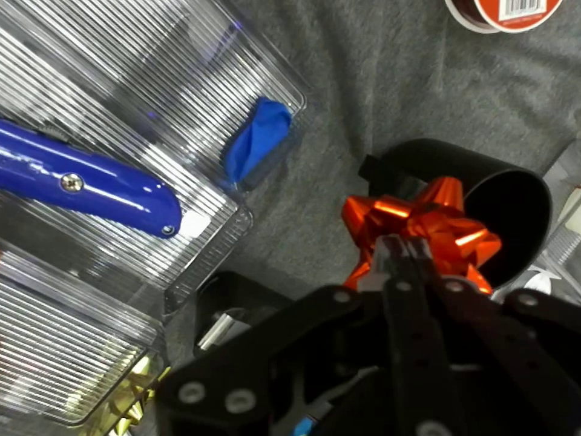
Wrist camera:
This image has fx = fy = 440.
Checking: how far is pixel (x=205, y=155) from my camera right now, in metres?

That's 0.286 metres.

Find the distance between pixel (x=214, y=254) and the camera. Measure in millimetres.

Maybe 272 millimetres.

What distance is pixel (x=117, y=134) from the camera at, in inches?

Pixel (x=117, y=134) sits about 9.3 inches away.

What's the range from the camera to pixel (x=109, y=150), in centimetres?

I'd estimate 23.7 centimetres.

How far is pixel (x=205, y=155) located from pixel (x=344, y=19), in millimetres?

About 127 millimetres apart.

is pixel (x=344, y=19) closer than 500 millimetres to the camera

Yes.

